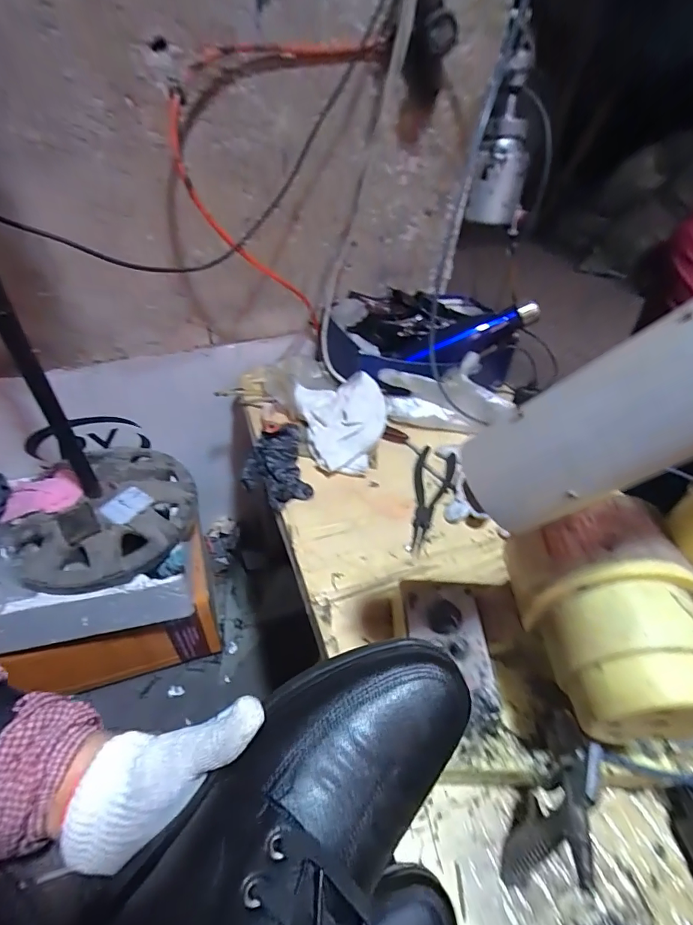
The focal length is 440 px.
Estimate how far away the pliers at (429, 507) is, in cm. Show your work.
Edge pixels: (428, 446), (413, 553)
Actual span parallel to the image plane ≈ 15.1 cm
Apparent span = √((428 − 413)² + (553 − 446)²) = 108 px
Depth = focal length × actual span / apparent span = 440 × 15.1 / 108 = 61.5 cm
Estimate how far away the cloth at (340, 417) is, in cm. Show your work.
Edge pixels: (360, 371), (360, 475)
Actual span parallel to the image plane ≈ 15.9 cm
Apparent span = 475 − 371 = 104 px
Depth = focal length × actual span / apparent span = 440 × 15.9 / 104 = 67.3 cm
